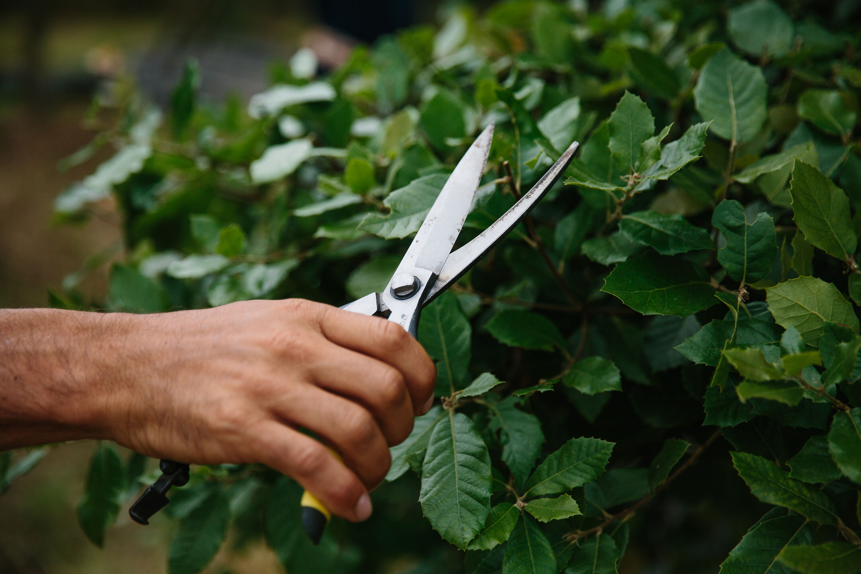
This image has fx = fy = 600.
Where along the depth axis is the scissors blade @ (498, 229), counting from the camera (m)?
0.298
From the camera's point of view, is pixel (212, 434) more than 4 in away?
Yes
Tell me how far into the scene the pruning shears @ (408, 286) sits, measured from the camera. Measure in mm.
300
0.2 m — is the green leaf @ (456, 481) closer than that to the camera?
No
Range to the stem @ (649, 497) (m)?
0.304
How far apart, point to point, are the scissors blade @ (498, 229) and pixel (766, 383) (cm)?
13.6
